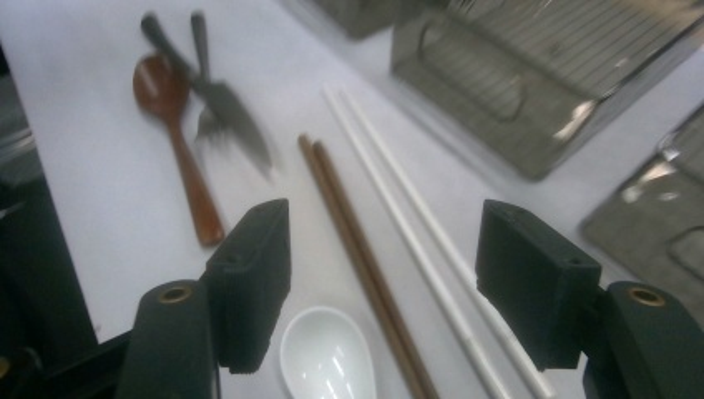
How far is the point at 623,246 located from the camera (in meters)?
0.20

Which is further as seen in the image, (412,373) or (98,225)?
(98,225)

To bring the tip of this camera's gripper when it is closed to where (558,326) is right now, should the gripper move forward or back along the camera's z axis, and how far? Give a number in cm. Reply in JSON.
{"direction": "back", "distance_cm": 4.2}

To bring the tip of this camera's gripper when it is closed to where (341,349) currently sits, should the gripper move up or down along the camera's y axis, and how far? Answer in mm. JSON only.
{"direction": "down", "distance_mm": 67}

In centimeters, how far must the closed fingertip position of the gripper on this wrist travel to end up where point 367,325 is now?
10.5

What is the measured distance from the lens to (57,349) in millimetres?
218

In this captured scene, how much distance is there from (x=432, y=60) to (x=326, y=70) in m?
0.10

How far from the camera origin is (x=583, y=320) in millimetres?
70

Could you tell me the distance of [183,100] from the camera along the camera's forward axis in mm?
275

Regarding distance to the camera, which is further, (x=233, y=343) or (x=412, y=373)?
(x=412, y=373)

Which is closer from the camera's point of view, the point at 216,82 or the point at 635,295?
the point at 635,295

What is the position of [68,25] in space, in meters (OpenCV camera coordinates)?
(-0.271, -0.167, 0.343)

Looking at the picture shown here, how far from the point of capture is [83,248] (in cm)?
22.4

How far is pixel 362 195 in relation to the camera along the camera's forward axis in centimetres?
24.0

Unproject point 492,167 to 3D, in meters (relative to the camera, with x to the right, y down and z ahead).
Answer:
(0.097, -0.023, 0.249)

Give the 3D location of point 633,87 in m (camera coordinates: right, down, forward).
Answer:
(0.168, -0.067, 0.214)

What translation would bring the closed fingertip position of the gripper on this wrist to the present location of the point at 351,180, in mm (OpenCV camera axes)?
(-9, -20, 134)

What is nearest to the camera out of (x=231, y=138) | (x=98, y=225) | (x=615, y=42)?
(x=98, y=225)

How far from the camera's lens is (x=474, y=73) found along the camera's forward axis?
0.23m

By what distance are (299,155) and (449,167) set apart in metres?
0.10

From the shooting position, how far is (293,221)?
23.1 cm

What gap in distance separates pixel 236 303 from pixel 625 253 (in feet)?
0.72

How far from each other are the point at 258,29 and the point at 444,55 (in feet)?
0.62

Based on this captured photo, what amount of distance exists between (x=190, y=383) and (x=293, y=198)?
19.5 cm

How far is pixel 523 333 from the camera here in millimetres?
80

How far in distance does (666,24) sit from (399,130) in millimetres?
277

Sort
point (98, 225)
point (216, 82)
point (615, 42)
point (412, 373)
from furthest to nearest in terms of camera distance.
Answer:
point (615, 42) → point (216, 82) → point (98, 225) → point (412, 373)
